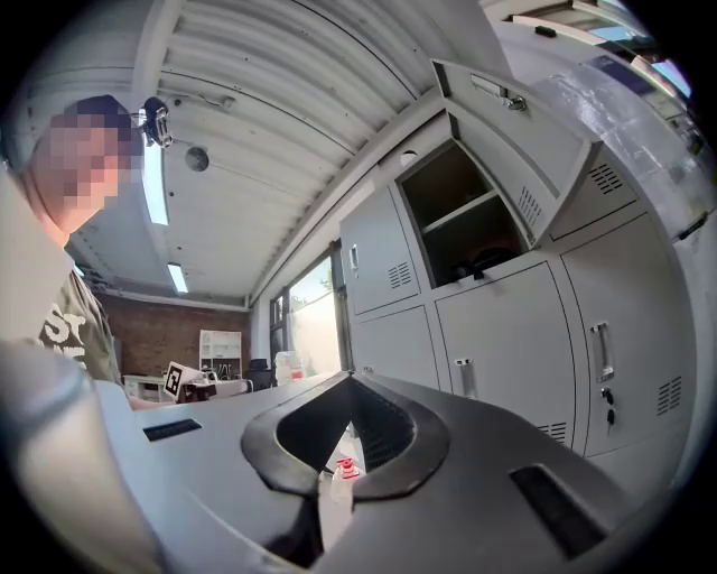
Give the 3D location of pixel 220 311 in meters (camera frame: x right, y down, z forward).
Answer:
(-3.225, 0.572, 3.316)

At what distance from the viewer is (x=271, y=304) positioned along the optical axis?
358.7 cm

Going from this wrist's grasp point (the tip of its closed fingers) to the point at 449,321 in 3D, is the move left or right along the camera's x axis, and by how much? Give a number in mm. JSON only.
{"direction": "right", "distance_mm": 220}

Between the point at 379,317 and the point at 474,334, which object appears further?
the point at 379,317

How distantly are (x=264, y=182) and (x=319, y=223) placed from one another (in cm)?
73.6

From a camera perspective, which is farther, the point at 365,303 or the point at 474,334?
the point at 365,303

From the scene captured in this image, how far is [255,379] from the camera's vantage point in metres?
2.175

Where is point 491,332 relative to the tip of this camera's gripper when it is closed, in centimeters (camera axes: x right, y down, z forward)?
(28.3, 4.2, 18.6)

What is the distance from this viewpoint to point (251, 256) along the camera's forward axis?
2501mm

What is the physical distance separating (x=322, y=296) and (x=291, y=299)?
1055 mm

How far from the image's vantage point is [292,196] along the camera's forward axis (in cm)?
169.2

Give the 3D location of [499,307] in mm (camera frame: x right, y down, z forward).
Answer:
(289, 43, 289)

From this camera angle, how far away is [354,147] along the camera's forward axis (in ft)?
4.249

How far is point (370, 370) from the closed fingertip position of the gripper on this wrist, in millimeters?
459

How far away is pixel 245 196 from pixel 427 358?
2.141 metres

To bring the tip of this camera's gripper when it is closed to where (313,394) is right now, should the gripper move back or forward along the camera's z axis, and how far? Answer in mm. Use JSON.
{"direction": "back", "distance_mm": 30}

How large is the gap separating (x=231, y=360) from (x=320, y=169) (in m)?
4.025

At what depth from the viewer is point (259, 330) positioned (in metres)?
3.246

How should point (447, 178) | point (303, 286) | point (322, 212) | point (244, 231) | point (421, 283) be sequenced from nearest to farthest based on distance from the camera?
point (421, 283)
point (447, 178)
point (322, 212)
point (244, 231)
point (303, 286)

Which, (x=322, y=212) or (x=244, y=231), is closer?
(x=322, y=212)

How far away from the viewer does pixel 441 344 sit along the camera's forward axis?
1.204ft

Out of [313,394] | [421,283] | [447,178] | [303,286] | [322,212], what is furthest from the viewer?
[303,286]

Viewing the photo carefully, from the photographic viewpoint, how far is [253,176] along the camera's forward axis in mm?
1344

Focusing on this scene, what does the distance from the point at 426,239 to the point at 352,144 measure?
54.77 inches

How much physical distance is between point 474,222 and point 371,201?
14.94 inches

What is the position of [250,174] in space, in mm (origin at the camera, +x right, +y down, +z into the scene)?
(-1049, -1095, 1313)

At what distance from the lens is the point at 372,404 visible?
0.269 feet
